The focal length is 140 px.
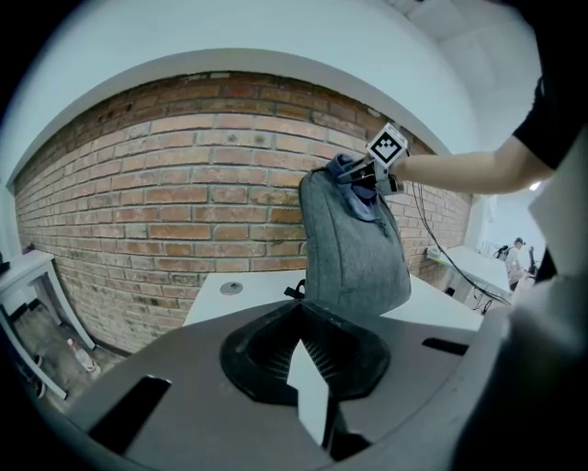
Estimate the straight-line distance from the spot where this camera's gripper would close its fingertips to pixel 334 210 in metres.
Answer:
0.24

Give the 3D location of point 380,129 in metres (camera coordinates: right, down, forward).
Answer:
(0.368, -0.460, 0.465)

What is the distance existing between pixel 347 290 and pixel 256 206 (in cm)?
34.6

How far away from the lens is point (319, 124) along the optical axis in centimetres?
40.4

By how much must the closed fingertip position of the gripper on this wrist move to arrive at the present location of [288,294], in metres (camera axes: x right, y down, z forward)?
(-0.030, 0.117, 0.256)

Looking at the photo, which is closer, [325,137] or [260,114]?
[260,114]

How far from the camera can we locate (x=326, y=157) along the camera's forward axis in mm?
442

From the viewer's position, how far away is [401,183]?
29.7 centimetres

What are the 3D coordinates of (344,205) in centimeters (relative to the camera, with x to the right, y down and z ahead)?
(11.6, -7.0, 32.7)

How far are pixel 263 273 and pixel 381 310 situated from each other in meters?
0.38

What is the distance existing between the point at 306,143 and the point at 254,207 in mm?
273

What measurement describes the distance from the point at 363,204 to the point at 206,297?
1.588 feet

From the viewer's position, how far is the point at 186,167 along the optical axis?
33.2 centimetres

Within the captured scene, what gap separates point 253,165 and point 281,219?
19.5 centimetres

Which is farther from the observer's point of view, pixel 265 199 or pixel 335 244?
pixel 265 199

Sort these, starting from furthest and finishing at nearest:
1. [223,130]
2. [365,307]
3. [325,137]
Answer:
[325,137]
[223,130]
[365,307]

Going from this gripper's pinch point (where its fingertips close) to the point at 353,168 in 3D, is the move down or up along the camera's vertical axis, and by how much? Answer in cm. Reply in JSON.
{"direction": "up", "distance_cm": 22.6}

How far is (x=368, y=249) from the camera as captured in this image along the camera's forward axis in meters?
0.26

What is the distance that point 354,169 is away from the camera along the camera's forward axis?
0.32 meters

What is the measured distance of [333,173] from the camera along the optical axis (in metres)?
0.37

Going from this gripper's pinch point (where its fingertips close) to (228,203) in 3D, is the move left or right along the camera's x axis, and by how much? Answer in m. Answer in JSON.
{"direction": "left", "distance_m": 0.221}

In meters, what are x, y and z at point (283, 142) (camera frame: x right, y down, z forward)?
(-0.043, -0.293, 0.392)

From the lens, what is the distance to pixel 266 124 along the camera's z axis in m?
0.36

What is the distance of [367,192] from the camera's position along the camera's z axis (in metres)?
0.34

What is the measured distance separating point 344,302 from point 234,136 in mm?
518

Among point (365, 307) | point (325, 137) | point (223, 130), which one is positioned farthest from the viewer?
point (325, 137)

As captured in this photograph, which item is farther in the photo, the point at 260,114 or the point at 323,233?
the point at 260,114
